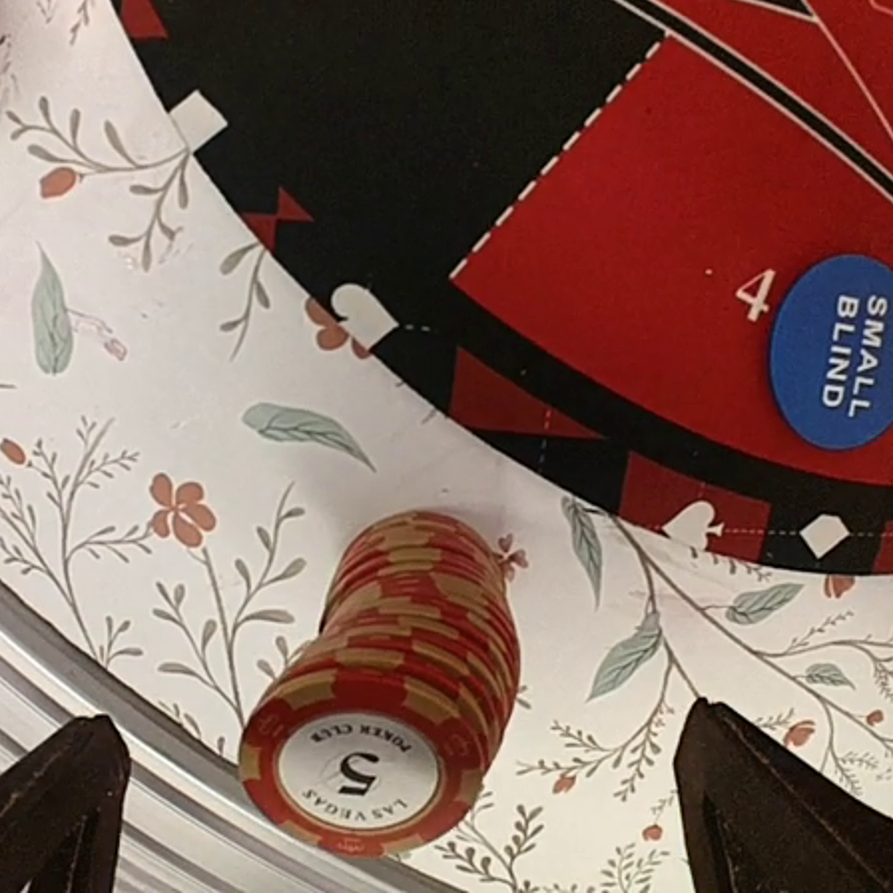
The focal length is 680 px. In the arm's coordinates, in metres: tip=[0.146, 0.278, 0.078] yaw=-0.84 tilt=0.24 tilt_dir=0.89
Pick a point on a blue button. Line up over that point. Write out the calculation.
Blue button: pixel (846, 329)
Going straight down, the gripper lands at: (400, 748)
Error right in the image ≈ 0.109 m
Error up in the image ≈ 0.058 m
Image right, in the arm's axes = (cos(yaw), sin(yaw)) = (cos(-0.84), sin(-0.84)) = (0.667, -0.745)
Image up, in the arm's axes = (-sin(yaw), cos(yaw)) = (0.745, 0.667)
Move = error right × image right + error up × image up = 0.109 × (0.667, -0.745) + 0.058 × (0.745, 0.667) = (0.116, -0.043) m
Goal = tip + move = (0.146, 0.278) + (0.116, -0.043) = (0.262, 0.235) m
Length of the move = √(0.116² + (-0.043)²) = 0.124 m
Lined up before moving (within 0.02 m)? 0.124 ≥ 0.02, so no
